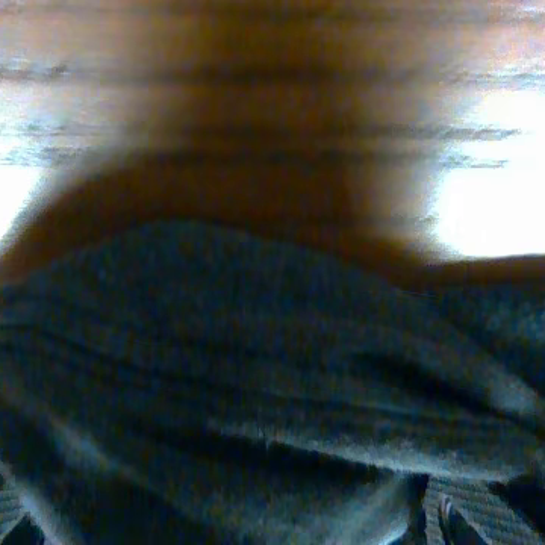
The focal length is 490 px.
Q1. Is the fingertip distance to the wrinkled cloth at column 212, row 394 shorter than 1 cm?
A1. No

